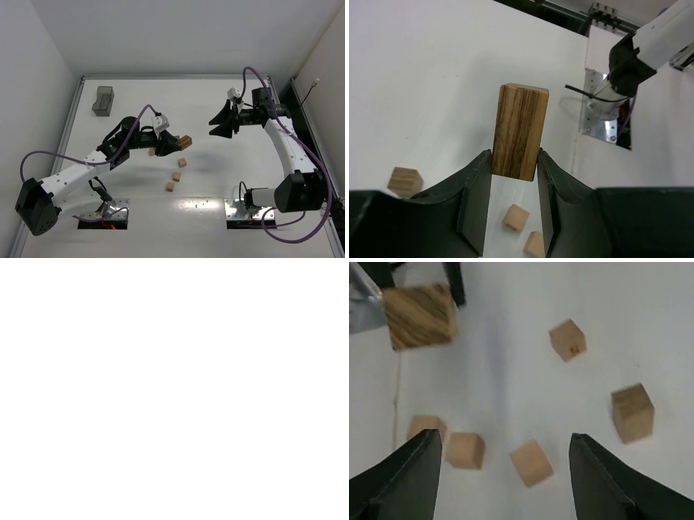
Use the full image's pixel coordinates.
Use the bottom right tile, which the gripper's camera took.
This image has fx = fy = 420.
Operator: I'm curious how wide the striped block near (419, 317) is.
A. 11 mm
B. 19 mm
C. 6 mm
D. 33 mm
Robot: D. 33 mm
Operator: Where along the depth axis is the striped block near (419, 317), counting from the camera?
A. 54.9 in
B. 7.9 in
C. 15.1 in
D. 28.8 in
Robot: B. 7.9 in
